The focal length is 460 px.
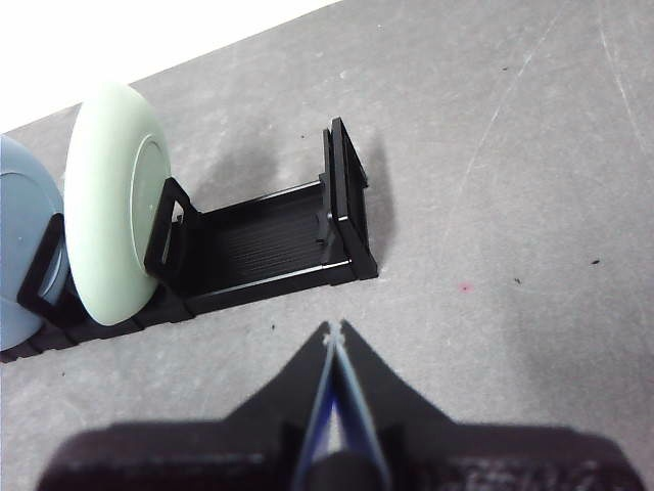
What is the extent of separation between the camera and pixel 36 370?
453 millimetres

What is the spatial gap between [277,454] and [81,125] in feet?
1.020

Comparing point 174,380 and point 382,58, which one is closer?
point 174,380

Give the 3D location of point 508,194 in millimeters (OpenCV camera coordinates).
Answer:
(144, -41, 384)

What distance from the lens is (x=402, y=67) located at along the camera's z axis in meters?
0.544

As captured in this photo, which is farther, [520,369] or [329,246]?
[329,246]

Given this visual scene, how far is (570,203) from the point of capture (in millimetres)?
359

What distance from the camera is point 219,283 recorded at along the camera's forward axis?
0.431m

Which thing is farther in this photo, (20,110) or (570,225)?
(20,110)

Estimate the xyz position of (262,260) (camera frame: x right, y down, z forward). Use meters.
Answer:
(-0.069, 0.015, 0.432)

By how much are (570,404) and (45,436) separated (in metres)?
0.418

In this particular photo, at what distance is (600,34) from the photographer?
0.457 meters

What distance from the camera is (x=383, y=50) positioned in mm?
577

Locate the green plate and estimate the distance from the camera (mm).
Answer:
(118, 199), 317 mm

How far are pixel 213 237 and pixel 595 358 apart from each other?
1.149ft

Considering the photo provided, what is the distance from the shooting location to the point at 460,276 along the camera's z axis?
356 millimetres

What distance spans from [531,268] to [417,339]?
0.098 metres

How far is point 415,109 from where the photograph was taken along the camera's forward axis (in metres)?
0.489

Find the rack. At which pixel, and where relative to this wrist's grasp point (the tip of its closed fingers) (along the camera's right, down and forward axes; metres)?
(342, 199), offset (0.006, -0.058, 0.205)
